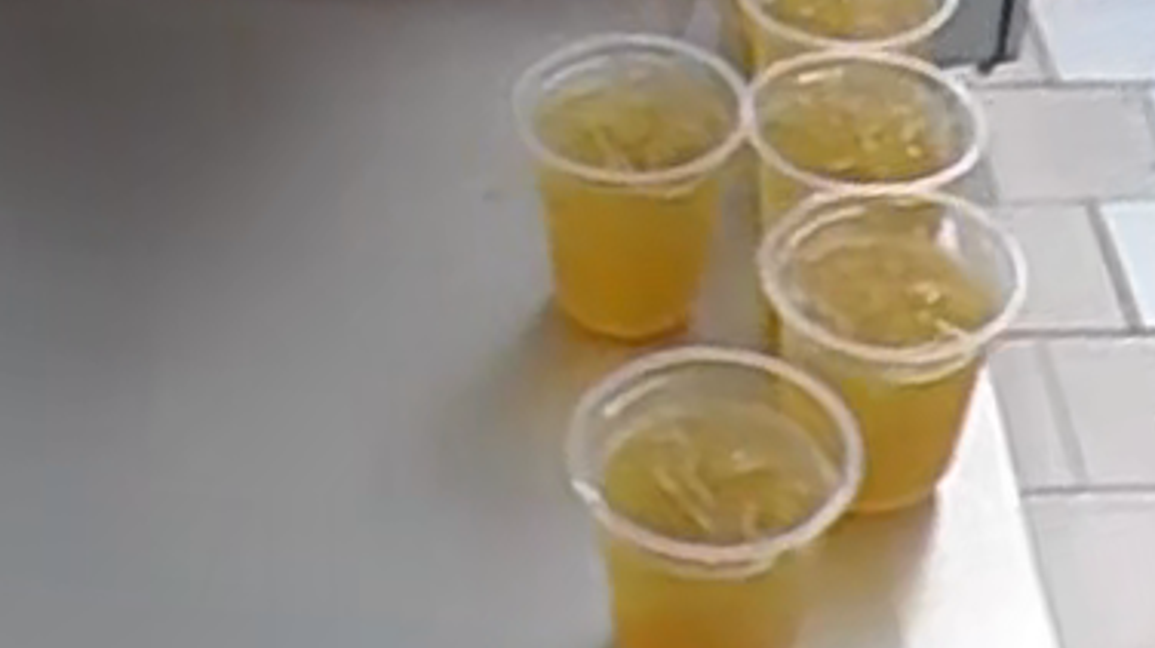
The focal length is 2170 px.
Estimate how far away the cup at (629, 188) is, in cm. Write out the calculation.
Edges: (629, 34), (629, 343)
Physical size ≈ 11.8 cm
Size in the image = 343 - 34 = 309 px
Distance from the camera = focal length · physical size / size in the image = 2170 · 11.8 / 309 = 82.9 cm
